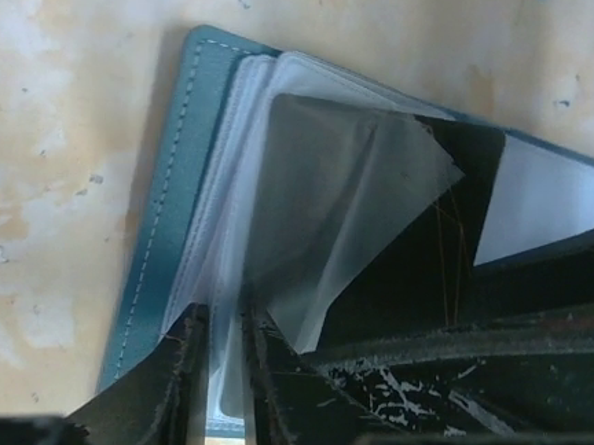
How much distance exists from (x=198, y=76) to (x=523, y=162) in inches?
4.17

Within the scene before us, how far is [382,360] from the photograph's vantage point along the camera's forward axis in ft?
0.39

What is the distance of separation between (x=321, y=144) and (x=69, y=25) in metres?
0.07

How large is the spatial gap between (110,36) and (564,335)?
110mm

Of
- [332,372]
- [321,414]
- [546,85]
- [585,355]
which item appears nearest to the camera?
[321,414]

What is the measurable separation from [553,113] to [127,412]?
169 mm

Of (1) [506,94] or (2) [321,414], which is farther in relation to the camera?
(1) [506,94]

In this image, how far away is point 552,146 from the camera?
20.0cm

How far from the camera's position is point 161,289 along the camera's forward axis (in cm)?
14.9

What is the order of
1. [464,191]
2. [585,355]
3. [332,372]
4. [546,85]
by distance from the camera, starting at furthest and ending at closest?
[546,85] > [464,191] > [332,372] > [585,355]

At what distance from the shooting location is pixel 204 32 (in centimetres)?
14.1

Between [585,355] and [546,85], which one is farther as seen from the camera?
[546,85]

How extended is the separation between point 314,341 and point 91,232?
0.219 feet

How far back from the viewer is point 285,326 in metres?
0.16

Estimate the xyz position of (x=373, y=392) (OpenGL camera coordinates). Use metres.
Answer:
(0.015, -0.034, -0.120)

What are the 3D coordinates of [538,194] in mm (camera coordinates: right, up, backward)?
(74, 9, -195)

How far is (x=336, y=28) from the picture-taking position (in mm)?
158

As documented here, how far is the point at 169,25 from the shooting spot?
0.14 meters

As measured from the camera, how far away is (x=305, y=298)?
0.530ft

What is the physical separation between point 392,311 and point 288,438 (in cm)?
9.6

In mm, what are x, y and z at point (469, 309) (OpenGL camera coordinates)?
(42, -22, -153)

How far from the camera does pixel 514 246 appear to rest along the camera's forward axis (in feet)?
0.63

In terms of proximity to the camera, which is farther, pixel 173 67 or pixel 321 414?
pixel 173 67
